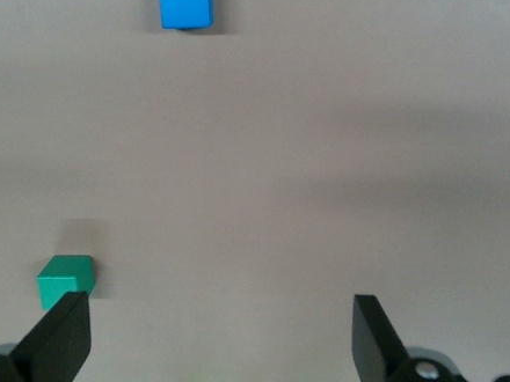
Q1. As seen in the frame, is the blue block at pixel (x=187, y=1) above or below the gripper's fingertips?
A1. above

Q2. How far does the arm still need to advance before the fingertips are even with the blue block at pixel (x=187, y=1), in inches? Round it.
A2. 12 in

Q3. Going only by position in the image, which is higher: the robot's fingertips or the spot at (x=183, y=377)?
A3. the robot's fingertips

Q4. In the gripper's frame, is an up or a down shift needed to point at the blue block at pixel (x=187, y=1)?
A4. up

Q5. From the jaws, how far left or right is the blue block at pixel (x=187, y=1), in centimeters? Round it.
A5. left by 5 cm

